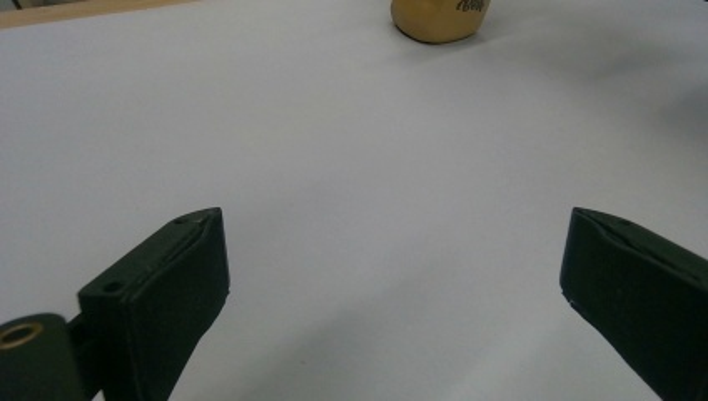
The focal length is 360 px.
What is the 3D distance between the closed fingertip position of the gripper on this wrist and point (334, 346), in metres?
0.056

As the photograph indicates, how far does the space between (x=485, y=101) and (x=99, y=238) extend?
24.6 centimetres

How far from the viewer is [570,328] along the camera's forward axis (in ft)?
0.487

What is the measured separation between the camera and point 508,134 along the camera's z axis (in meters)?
0.235

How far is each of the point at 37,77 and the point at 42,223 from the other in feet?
0.442

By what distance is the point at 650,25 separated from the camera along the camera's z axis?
37.9cm

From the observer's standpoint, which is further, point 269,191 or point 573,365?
point 269,191

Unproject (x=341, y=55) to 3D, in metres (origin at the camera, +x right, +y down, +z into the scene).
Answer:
(-0.010, -0.115, 0.287)

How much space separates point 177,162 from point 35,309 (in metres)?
0.089

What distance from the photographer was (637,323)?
2.72 inches

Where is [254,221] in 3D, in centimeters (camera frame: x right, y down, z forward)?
(-4.8, 1.0, 17.3)

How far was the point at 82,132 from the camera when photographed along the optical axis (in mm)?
205

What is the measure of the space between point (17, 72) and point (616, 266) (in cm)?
33.7

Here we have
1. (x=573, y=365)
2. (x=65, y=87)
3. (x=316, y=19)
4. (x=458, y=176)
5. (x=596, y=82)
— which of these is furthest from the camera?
(x=316, y=19)

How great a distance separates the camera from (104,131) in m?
0.208

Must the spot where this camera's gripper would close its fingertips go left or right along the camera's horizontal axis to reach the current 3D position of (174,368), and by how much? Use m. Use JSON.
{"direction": "left", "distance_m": 0.044}

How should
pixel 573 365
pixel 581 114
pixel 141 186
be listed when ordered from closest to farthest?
pixel 573 365
pixel 141 186
pixel 581 114

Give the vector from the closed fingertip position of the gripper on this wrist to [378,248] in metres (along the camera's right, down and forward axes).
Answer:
(0.001, 0.014, 0.055)

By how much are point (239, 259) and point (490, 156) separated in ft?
0.507

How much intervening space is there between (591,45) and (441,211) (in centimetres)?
27.6

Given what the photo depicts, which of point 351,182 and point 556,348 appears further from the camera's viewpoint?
point 351,182

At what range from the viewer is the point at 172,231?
7.7 cm

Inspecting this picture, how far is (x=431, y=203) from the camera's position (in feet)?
0.623

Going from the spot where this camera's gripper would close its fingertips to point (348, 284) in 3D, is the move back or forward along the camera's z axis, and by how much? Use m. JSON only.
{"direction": "forward", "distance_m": 0.041}

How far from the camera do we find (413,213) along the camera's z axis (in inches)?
7.26

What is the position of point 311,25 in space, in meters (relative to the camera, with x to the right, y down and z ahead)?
(-0.038, -0.155, 0.320)

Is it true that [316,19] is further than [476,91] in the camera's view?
Yes
